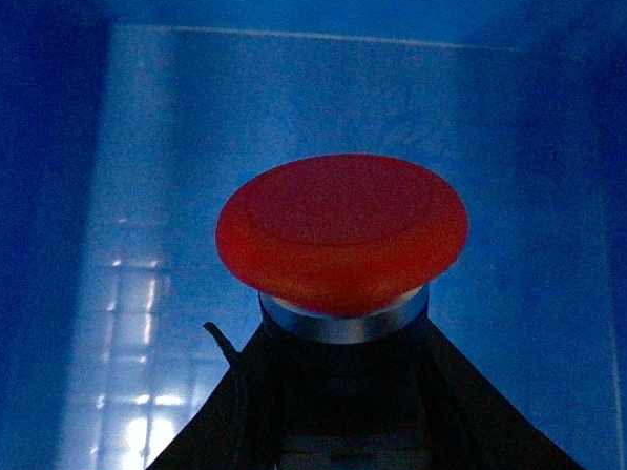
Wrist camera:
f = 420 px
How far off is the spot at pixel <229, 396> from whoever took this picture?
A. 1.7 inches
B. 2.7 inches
B
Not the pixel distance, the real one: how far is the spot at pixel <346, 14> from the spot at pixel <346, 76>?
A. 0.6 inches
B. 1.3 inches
B
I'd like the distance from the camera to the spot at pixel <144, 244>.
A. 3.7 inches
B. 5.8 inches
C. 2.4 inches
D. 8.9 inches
D
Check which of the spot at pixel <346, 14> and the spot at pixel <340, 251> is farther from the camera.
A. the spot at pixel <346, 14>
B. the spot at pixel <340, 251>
A
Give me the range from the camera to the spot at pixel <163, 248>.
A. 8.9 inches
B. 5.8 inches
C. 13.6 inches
A
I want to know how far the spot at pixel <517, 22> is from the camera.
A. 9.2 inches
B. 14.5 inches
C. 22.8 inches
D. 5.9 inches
A
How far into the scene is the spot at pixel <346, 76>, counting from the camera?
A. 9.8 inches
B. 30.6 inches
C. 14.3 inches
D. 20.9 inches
A
